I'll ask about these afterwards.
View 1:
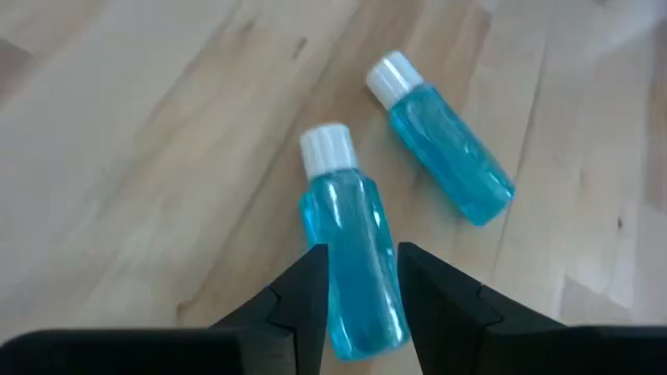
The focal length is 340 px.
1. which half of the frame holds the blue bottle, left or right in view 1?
right
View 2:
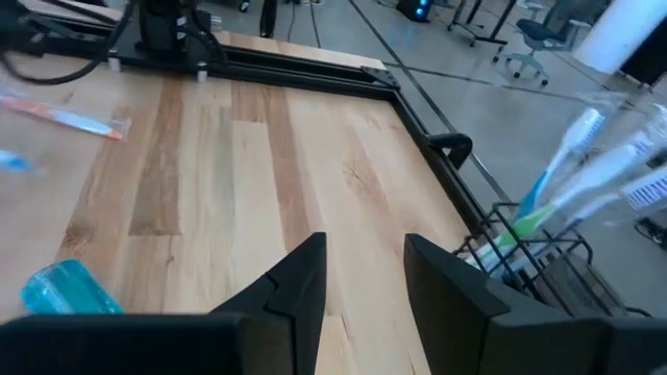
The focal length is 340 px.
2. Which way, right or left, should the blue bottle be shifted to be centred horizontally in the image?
right
